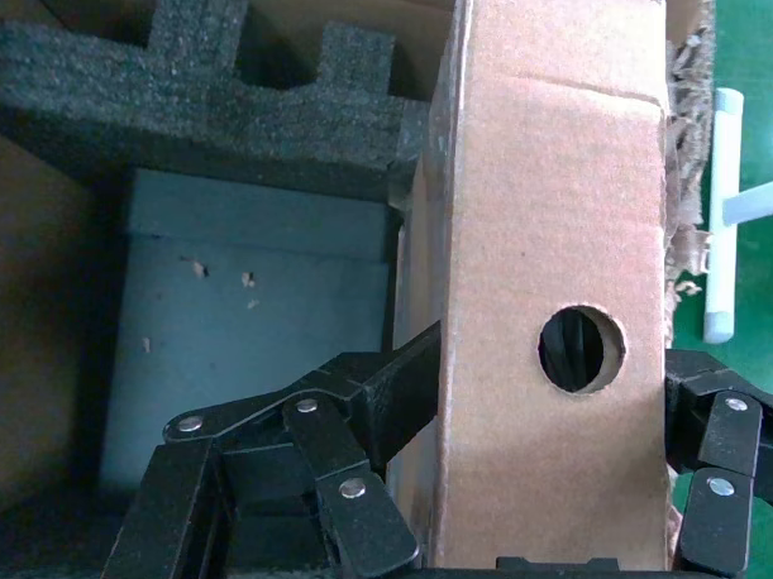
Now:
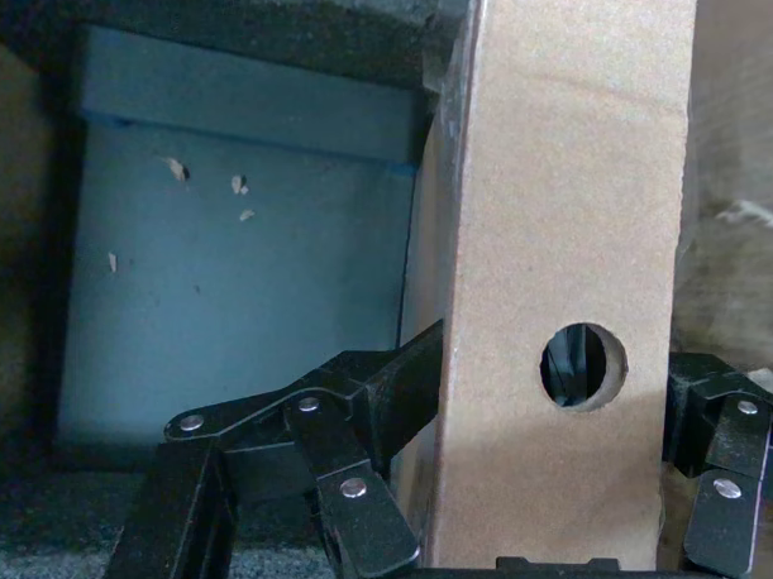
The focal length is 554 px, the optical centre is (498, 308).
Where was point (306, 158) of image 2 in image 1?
[301, 257]
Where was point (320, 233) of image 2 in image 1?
[312, 316]
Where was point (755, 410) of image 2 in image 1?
on the gripper
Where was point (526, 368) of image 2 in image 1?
moved
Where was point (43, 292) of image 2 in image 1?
[91, 370]
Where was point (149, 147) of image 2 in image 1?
[177, 253]
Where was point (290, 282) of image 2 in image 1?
[287, 357]
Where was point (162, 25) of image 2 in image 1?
[191, 167]
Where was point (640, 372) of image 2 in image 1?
moved
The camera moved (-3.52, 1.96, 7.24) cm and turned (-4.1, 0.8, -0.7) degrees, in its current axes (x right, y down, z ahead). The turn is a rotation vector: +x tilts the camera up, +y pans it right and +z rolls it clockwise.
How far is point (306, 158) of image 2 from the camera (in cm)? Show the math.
Match in image 1: (301, 257)
Lens distortion: small
With the camera's turn undone = (301, 257) rotated by (4.1, -0.8, 0.7) degrees = (291, 214)
Disparity in y = 214 − 158 = 56 px
Pixels from centre = 214 − 308 = -94 px
Depth = (focal length × move down − pixels from centre × move ahead) / disparity = (554 × 1.96 − (-94) × 7.24) / 56 = (1085.84 − (-680.56)) / 56 = 1766.4 / 56 = 31.5 cm
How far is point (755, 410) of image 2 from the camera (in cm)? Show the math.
Match in image 1: it moves with the camera, so can't triangulate
Depth ≈ 11.0 cm
